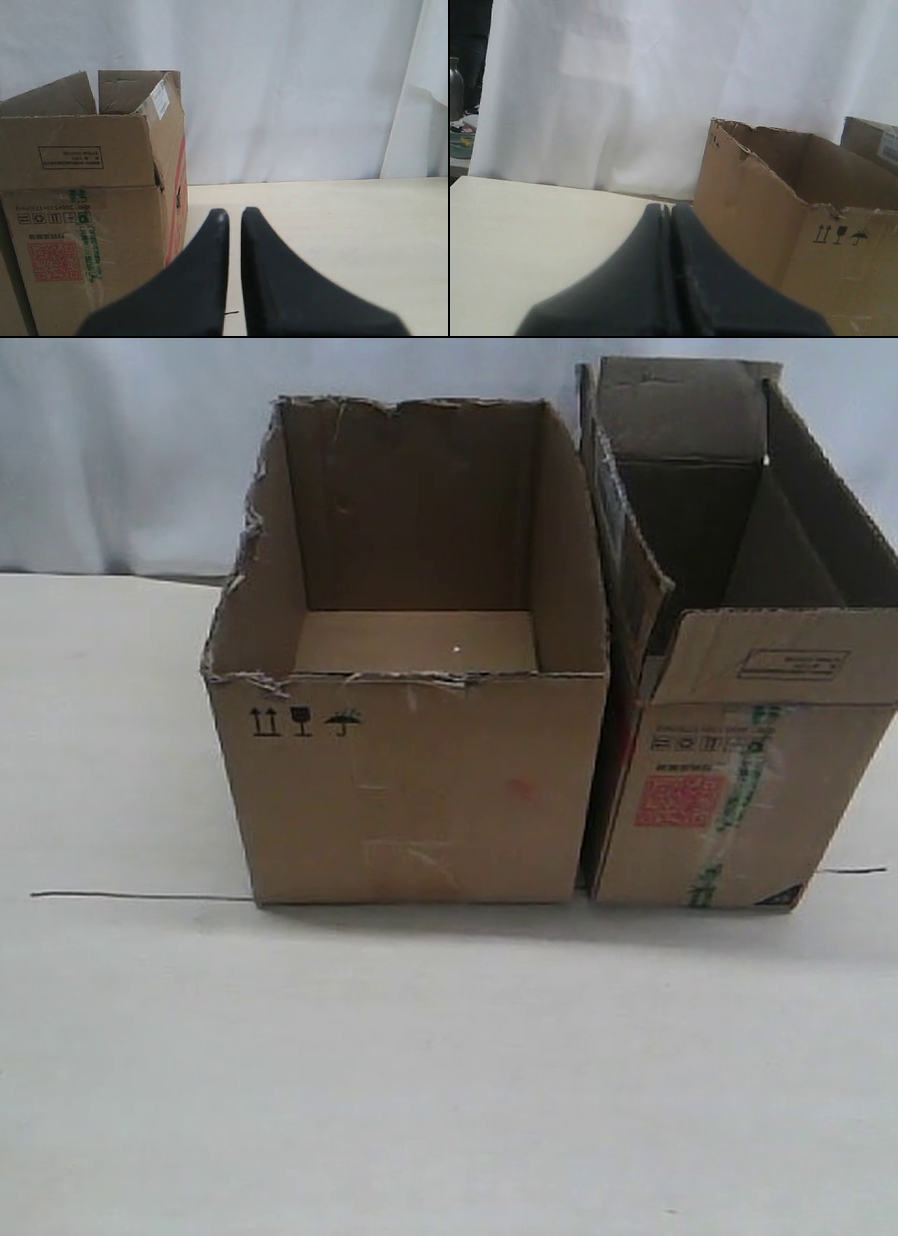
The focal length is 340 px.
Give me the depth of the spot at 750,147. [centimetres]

The camera is 65.9 centimeters from the spot at 750,147.

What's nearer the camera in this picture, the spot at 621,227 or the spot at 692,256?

The closer one is the spot at 692,256.

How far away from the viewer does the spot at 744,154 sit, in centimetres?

Approximately 46.8 centimeters.

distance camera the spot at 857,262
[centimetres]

The depth is 35.8 centimeters.

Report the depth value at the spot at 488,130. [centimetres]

It's about 61.4 centimeters away.

